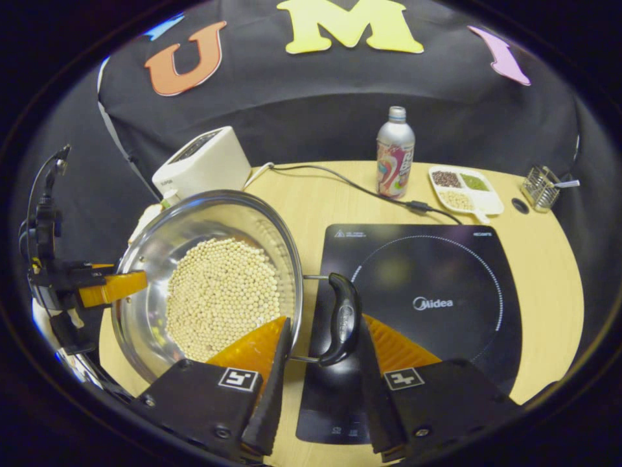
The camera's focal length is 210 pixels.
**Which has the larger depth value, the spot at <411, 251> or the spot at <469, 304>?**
the spot at <411, 251>

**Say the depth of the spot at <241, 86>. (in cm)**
approx. 41.3 cm

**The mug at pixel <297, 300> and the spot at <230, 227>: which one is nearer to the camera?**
I can't spot any mug.

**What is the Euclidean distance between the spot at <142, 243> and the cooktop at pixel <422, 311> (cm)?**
approx. 37.7 cm

